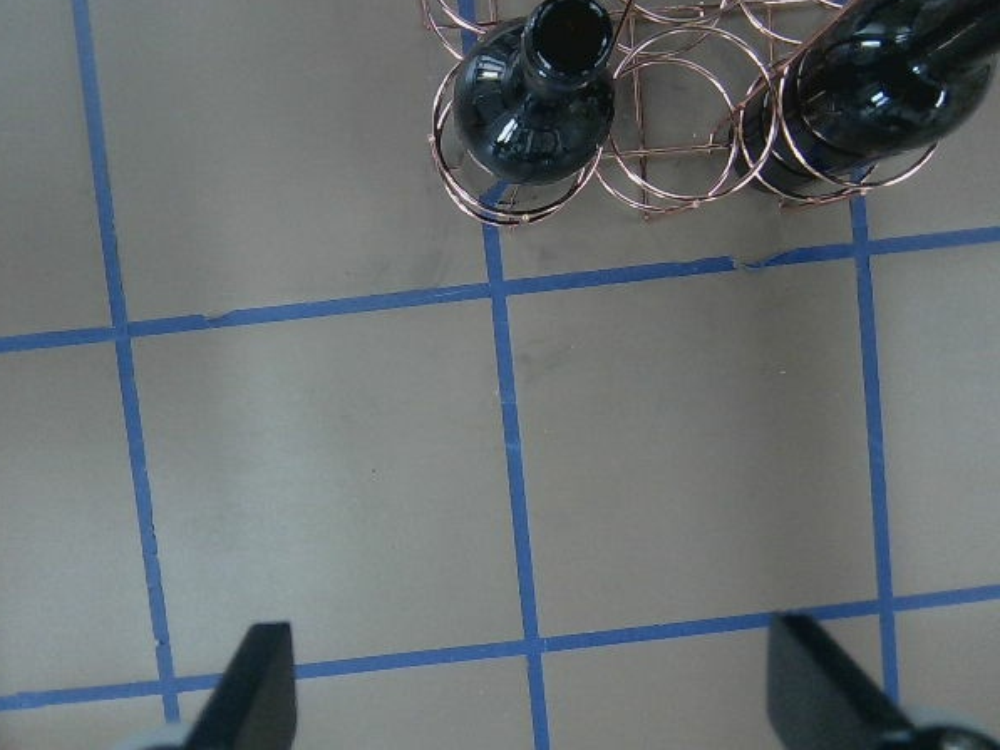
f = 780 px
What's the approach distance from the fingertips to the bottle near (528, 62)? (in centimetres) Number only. 10.8
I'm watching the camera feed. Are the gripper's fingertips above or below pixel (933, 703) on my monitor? above
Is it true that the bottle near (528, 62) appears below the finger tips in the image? no
